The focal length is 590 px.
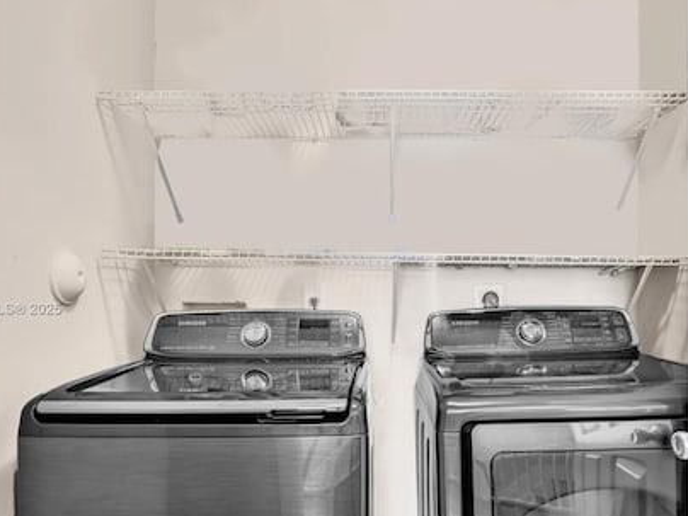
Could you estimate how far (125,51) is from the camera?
6.58 ft

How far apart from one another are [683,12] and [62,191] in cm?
185

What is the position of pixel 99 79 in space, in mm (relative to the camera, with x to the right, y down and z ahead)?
(-717, -522, 1860)

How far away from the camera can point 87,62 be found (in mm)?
1787

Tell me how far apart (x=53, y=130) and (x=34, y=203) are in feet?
0.73

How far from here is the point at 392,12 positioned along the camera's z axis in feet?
7.30

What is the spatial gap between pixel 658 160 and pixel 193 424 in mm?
1717

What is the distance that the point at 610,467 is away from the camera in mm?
1121

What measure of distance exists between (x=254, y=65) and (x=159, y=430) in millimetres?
1488

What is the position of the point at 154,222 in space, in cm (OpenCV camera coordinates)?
(-69, -12, 223)

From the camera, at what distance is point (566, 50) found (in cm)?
217

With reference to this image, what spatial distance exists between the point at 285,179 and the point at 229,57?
0.49 metres

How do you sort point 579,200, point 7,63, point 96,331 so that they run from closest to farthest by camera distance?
point 7,63 → point 96,331 → point 579,200

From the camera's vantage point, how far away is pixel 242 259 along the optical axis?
79.8 inches

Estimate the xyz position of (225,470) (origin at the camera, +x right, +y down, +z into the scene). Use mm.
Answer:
(-229, 415, 1132)

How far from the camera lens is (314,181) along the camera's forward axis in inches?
86.1

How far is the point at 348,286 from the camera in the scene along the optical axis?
2.13 meters

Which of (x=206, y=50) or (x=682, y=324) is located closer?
(x=682, y=324)

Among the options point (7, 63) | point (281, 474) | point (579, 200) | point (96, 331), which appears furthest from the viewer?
point (579, 200)

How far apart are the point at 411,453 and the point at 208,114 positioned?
4.48 ft

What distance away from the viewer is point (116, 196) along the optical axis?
1939 mm

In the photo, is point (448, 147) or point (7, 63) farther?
point (448, 147)
